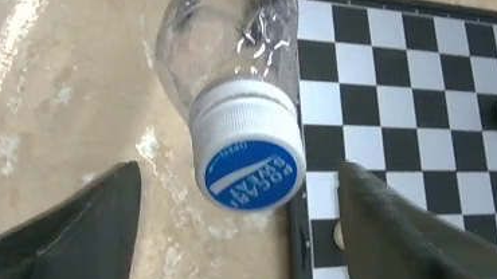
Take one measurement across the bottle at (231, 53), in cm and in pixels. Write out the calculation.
Real span ≈ 4.6 cm
Edges: (156, 57), (296, 50)
Span in the image = sqrt((296 - 156)^2 + (57 - 50)^2) = 140 px
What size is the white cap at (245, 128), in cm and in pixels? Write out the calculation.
Real span ≈ 3.6 cm
Edges: (239, 79), (255, 209)
Span in the image = sqrt((255 - 239)^2 + (209 - 79)^2) = 131 px
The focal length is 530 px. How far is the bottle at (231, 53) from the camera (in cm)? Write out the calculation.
Distance = focal length * real span / span in the image = 530 * 4.6 / 140 = 17.4 cm
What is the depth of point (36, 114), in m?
0.363
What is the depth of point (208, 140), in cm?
13.6
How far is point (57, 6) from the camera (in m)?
0.387
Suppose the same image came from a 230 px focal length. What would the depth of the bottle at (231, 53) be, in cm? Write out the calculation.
Distance = focal length * real span / span in the image = 230 * 4.6 / 140 = 7.6 cm
